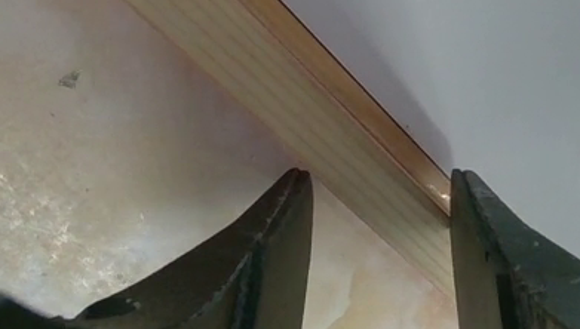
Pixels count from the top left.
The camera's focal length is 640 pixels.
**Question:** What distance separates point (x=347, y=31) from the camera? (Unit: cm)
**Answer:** 14.2cm

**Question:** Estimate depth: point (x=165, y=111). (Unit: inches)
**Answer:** 5.6in

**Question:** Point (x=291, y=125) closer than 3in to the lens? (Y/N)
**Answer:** N

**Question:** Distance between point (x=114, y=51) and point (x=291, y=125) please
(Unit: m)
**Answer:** 0.039m

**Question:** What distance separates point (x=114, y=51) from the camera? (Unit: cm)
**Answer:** 13.6cm

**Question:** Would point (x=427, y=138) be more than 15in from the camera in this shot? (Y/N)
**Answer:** N

